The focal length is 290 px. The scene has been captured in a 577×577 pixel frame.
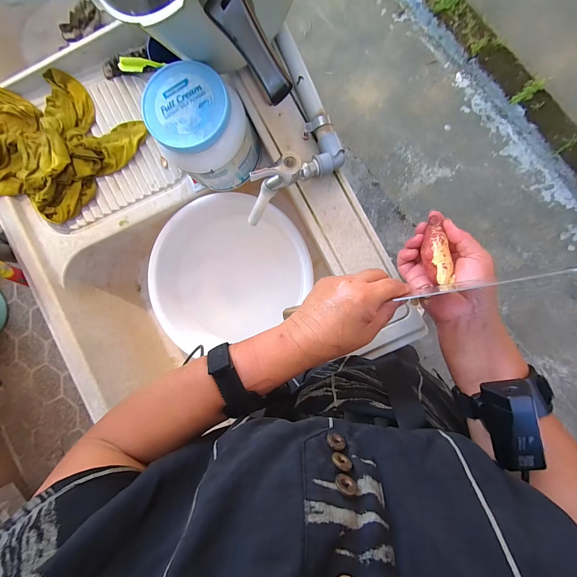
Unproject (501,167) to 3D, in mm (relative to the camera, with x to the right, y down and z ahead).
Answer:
(868, -497, 1168)

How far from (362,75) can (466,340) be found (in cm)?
139.3

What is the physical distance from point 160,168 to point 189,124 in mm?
208

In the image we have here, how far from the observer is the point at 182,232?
61.6cm

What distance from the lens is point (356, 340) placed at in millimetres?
269

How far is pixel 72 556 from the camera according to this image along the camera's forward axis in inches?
5.79

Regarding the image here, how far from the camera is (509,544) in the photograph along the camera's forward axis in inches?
6.19

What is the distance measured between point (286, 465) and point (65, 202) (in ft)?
1.93

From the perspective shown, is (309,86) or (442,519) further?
(309,86)

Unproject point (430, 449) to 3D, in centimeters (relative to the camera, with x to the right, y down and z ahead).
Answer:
(10.5, 12.0, 21.5)

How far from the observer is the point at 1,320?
4.697ft

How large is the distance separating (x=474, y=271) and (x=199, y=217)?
0.53 meters

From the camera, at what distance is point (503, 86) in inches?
43.81

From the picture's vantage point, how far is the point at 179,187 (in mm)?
554

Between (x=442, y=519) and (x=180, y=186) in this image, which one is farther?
(x=180, y=186)

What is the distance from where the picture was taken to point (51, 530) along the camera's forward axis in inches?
6.63

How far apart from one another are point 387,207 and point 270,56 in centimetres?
97.0

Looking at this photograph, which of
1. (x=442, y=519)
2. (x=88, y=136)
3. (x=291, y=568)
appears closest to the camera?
(x=291, y=568)

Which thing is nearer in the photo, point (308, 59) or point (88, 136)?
point (88, 136)

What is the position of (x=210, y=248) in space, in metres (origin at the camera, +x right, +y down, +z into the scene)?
(-0.185, -0.096, 0.672)

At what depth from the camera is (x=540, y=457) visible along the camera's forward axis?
0.742ft

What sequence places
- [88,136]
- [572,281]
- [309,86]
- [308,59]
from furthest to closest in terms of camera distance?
[308,59]
[572,281]
[88,136]
[309,86]

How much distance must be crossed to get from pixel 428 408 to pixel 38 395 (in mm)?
1905
